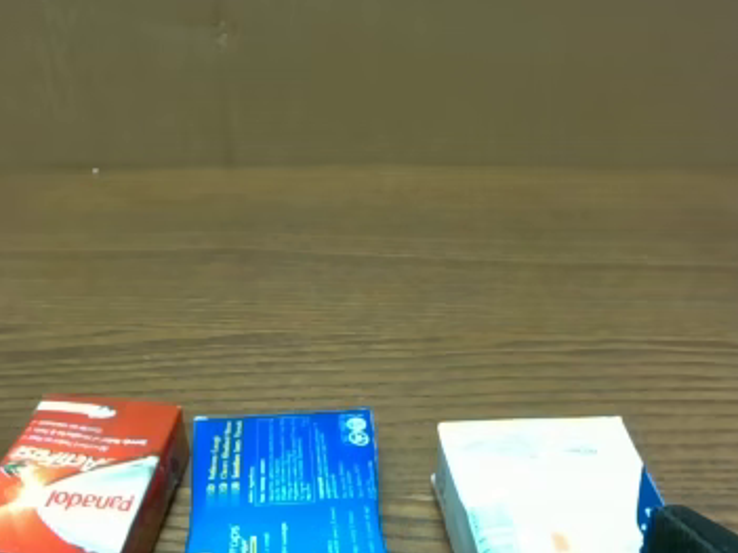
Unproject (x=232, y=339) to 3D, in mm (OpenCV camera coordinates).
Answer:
(-83, 38, 407)

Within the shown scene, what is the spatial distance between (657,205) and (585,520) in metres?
0.373

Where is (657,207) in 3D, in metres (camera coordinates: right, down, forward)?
(0.225, -0.054, 0.560)

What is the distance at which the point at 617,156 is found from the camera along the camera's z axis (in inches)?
24.44

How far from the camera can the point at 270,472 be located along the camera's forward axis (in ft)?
0.919

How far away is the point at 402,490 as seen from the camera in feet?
1.034

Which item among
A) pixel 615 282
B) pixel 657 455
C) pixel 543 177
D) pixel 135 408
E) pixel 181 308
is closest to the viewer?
pixel 135 408

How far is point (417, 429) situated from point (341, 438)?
0.061m

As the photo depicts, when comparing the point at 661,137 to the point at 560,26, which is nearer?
the point at 560,26

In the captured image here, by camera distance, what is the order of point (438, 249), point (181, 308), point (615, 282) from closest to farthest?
point (181, 308), point (615, 282), point (438, 249)

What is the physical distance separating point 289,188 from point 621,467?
0.383m

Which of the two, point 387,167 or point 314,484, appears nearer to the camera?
point 314,484

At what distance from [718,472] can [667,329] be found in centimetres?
11.2

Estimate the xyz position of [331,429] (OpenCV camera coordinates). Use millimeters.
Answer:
(-17, 69, 305)

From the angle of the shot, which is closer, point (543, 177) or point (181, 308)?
point (181, 308)

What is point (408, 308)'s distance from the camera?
1.441 ft

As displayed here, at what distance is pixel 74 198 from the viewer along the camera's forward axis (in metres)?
0.563

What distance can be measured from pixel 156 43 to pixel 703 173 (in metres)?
0.479

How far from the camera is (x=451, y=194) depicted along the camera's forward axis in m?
0.576

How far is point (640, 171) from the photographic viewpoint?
619 millimetres

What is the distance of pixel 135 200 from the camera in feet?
1.851

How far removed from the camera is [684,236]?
521 mm

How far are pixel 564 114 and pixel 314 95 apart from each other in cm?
21.4
